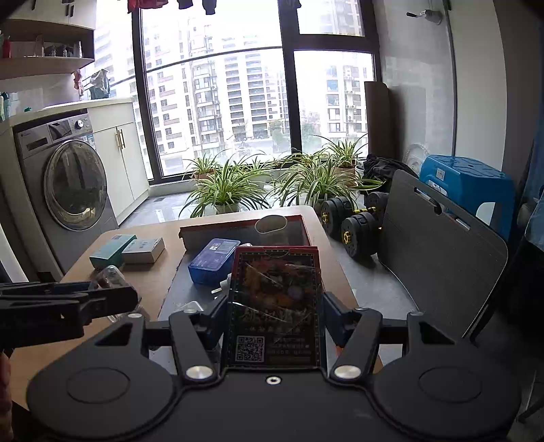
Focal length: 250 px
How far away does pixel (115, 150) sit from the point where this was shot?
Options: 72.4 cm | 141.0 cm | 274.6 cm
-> 141.0 cm
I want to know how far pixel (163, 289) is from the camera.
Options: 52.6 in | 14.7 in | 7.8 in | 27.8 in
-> 14.7 in
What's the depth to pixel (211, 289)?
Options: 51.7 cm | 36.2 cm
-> 36.2 cm
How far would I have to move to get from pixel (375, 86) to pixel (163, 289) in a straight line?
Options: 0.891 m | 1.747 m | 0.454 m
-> 1.747 m
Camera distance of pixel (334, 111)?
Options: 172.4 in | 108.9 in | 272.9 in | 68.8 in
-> 68.8 in
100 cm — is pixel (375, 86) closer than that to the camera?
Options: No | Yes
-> No
